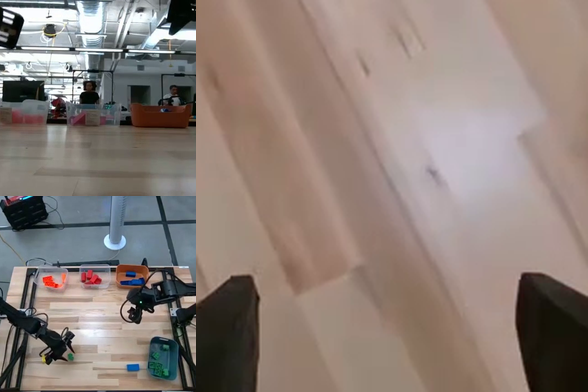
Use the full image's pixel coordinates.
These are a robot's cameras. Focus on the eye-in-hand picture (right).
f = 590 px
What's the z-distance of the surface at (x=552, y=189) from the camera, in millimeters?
343

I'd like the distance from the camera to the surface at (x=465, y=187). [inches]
13.5

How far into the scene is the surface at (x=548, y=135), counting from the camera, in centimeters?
34.7

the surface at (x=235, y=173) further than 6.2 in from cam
yes

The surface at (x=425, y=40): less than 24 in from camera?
yes

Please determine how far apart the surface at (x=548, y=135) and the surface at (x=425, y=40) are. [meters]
0.090

